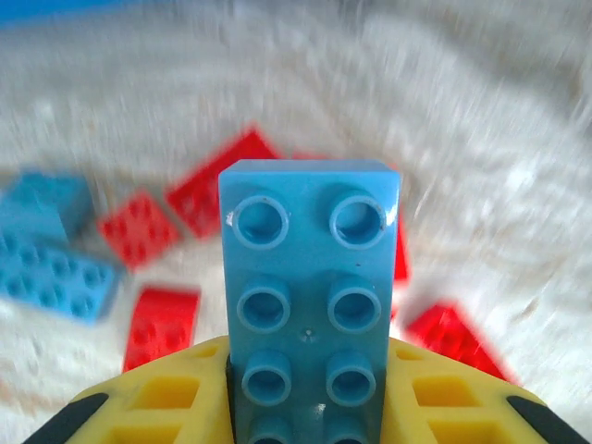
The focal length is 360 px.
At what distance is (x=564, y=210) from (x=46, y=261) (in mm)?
322

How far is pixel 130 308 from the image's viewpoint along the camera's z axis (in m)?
0.207

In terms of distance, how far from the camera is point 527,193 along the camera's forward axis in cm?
24.7

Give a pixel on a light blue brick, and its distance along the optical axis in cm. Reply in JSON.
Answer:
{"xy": [310, 277], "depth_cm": 6.9}

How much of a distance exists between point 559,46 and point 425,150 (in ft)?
0.448

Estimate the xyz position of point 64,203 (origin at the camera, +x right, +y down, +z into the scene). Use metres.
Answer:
(-0.119, -0.009, 0.181)

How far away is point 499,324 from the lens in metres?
0.234

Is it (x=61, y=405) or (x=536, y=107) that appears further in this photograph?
(x=536, y=107)

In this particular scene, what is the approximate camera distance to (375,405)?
0.072 m

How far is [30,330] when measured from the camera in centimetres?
19.9

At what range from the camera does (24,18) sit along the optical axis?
0.195m

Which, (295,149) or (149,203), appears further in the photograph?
(295,149)

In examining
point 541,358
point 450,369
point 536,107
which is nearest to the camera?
point 450,369

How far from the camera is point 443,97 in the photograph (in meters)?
0.247

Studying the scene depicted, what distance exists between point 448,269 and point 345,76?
0.143m

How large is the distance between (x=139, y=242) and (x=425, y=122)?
0.636 ft

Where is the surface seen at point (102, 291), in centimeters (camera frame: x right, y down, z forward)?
(-10.3, 3.6, 18.8)

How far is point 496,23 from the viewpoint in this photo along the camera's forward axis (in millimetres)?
260
